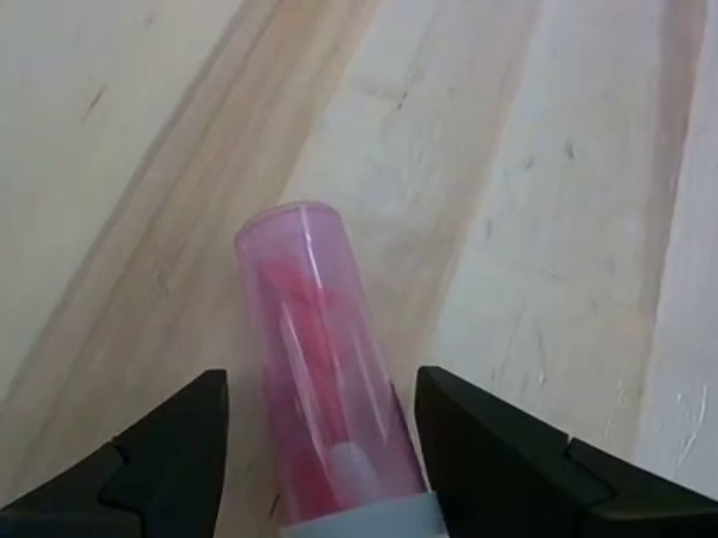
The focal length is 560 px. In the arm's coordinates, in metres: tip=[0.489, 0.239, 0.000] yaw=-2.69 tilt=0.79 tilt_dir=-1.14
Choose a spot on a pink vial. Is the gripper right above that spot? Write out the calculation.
Pink vial: at (362, 511)
Spot straight below the gripper: (335, 400)
Offset right in the picture: about 0.003 m
Offset up in the picture: about -0.021 m
Picture right, in the arm's axes = (cos(yaw), sin(yaw)) = (cos(-2.69), sin(-2.69)) = (-0.900, -0.436)
Picture up, in the arm's axes = (-sin(yaw), cos(yaw)) = (0.436, -0.900)
Move = offset right * picture right + offset up * picture up = 0.003 * (-0.900, -0.436) + (-0.021) * (0.436, -0.900) = (-0.012, 0.018) m
Target = tip + move = (0.489, 0.239) + (-0.012, 0.018) = (0.477, 0.257) m
Length of the move = sqrt((-0.012)^2 + 0.018^2) = 0.022 m
Lined up (within 0.02 m)? 0.022 >= 0.02, so no
